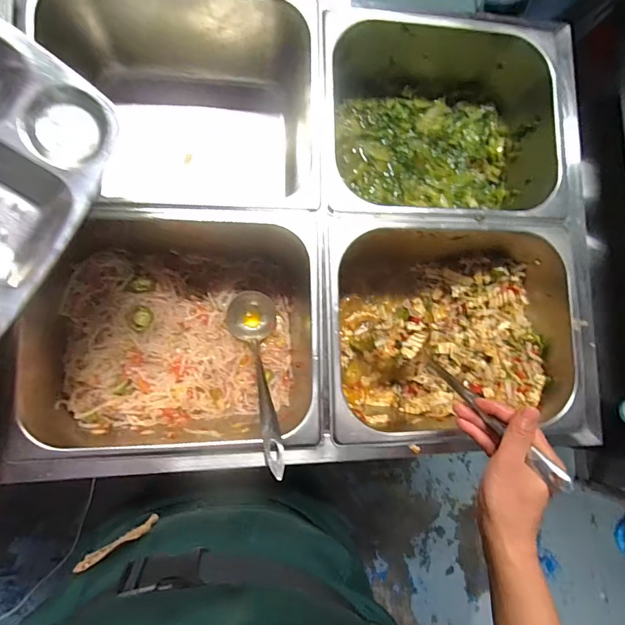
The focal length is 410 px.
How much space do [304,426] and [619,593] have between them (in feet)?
5.729

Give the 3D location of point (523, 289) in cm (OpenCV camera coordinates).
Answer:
(30.1, -3.3, 58.5)

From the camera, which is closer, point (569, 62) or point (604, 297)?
point (569, 62)

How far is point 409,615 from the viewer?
133.8 centimetres

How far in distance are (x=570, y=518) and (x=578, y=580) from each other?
0.710ft

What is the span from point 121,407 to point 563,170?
633 millimetres

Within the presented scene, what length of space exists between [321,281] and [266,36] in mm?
331

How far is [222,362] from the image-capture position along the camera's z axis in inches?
22.37

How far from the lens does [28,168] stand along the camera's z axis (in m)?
0.330

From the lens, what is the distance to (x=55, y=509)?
49.26 inches

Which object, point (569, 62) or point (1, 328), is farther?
point (569, 62)

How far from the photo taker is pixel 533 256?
0.550 meters

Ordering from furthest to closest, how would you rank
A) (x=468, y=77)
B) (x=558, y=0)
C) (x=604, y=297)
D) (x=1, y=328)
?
(x=604, y=297) → (x=558, y=0) → (x=468, y=77) → (x=1, y=328)

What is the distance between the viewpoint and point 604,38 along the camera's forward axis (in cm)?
132.4

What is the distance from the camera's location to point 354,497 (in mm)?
1295

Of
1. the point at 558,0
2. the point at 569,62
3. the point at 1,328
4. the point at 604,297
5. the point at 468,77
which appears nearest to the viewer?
the point at 1,328

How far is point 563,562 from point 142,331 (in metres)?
1.684

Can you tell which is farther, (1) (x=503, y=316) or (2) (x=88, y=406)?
(1) (x=503, y=316)

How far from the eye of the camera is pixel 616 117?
4.332 feet

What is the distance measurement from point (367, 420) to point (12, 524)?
1279 mm

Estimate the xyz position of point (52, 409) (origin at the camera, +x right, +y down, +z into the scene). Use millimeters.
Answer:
(-292, 109, 465)

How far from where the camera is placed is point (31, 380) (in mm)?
439

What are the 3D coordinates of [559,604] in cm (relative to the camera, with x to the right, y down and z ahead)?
(87.1, 103.2, 143.2)
